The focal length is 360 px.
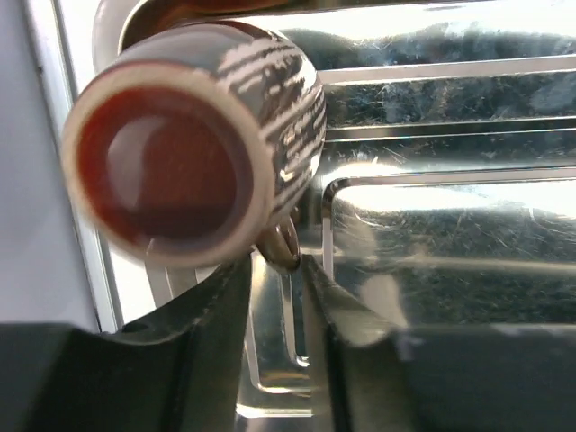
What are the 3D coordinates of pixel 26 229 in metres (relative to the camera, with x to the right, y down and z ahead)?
(-0.131, 0.005, 0.177)

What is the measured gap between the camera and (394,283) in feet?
0.577

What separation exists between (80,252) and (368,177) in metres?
0.170

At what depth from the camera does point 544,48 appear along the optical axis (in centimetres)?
13.0

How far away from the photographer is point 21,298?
17.9cm

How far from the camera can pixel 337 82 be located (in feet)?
0.452

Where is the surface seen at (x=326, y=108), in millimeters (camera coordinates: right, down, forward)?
(16, -45, 142)

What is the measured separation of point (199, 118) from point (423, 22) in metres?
0.108

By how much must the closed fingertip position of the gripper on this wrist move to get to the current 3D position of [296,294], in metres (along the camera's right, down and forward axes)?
(0.010, 0.021, 0.032)

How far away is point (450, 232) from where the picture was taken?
16.3 centimetres

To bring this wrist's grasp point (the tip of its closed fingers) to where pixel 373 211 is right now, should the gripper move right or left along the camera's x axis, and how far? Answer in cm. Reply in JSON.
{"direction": "right", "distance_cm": 4.5}

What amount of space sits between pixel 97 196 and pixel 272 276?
116 mm

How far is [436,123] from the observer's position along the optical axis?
5.62 inches

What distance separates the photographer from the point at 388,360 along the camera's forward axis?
0.106 ft

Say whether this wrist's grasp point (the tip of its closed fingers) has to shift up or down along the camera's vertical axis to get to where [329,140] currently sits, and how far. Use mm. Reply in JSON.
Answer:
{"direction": "up", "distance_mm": 50}

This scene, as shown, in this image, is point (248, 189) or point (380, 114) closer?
point (248, 189)

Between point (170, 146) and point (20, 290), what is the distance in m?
0.169

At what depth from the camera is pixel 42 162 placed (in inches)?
6.96

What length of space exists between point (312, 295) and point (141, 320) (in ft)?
0.143

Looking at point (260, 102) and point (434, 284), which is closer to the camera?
point (260, 102)

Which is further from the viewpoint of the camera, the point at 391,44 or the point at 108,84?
the point at 391,44

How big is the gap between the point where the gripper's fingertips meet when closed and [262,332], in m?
0.062

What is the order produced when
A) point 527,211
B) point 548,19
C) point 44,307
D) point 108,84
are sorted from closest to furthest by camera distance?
point 108,84 → point 548,19 → point 527,211 → point 44,307

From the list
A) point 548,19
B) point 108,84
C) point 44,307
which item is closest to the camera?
point 108,84

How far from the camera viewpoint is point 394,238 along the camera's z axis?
16.5cm

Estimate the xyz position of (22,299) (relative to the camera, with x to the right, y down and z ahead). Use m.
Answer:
(-0.135, 0.041, 0.179)

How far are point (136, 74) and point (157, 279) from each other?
139mm
